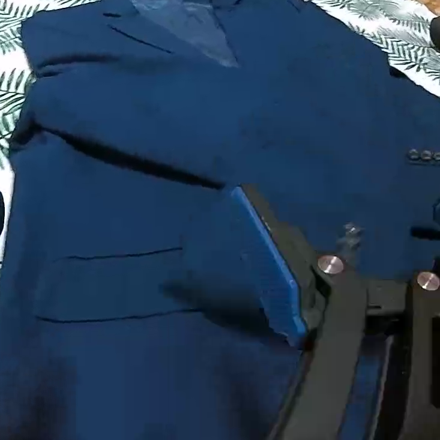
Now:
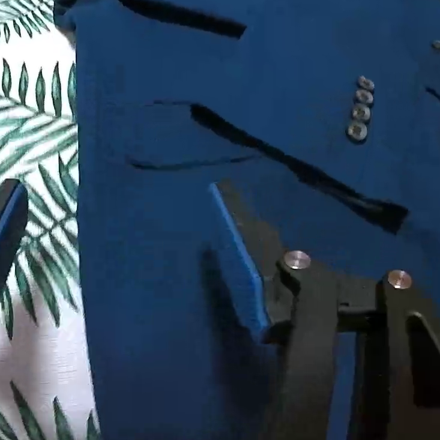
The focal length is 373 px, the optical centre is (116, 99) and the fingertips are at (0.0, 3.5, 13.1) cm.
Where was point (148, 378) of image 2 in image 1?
out of view
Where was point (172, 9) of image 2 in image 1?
[119, 153]
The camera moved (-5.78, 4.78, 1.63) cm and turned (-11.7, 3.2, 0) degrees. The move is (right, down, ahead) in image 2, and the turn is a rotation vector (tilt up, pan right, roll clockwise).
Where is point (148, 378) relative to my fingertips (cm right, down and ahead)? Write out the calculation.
Match in image 1: out of view, so can't triangulate
Depth by eye ≈ 10.3 cm
Right of the camera ≈ 1.1 cm
Down from the camera ≈ 9.8 cm
Offset = (right, down, depth) - fingertips = (1.1, 9.8, 10.3) - (0.0, 3.5, 13.1) = (1.1, 6.3, -2.8) cm
Would the fingertips close on that exact spot? no
